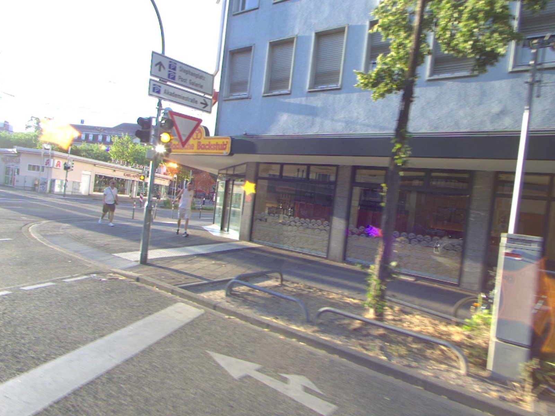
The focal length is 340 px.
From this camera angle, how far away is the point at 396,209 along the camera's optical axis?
4.60 m

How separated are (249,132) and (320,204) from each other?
5.31 m

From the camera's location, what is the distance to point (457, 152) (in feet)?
21.5

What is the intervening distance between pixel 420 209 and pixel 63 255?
15.8 m

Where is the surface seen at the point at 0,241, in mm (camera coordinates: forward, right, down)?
(8292, -6425, 745)

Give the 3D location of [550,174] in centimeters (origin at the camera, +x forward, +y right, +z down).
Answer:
(700, 579, -69)

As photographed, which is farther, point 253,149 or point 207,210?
point 207,210

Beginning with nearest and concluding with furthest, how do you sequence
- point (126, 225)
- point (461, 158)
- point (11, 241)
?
point (461, 158) → point (11, 241) → point (126, 225)

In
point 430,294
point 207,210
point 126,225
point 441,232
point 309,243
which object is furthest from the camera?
point 207,210

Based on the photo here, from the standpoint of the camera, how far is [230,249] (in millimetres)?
10041

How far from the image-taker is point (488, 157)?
622 centimetres

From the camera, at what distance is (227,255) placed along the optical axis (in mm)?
9275

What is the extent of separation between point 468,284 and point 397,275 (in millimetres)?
4299

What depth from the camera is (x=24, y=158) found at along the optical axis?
36199mm

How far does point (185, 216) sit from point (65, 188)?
2472 cm

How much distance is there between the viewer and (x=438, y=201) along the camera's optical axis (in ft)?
58.9

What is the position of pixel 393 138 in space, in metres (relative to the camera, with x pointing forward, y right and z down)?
(4.49, 1.54, -0.89)

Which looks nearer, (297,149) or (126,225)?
(297,149)

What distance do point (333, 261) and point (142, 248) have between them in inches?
207

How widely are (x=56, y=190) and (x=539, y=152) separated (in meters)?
39.9

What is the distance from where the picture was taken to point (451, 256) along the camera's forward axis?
8.07 meters

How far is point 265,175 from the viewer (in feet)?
40.3

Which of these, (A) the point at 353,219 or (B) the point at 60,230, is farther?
(B) the point at 60,230
